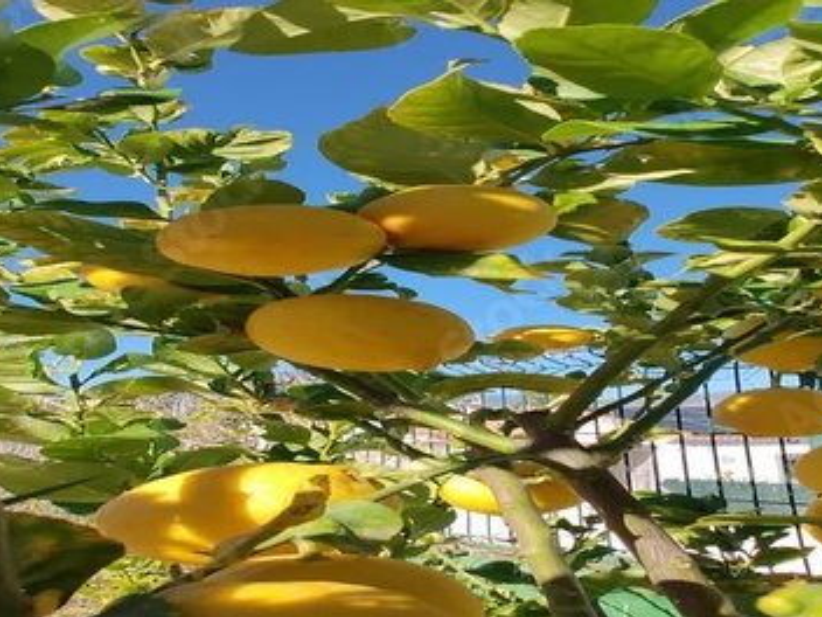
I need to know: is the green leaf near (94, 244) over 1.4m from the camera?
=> nope
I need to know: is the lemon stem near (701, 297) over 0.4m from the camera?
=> yep
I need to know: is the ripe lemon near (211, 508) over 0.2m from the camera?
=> yep
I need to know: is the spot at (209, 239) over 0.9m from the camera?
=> nope
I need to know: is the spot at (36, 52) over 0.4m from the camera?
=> yep
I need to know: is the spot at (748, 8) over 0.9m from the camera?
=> nope
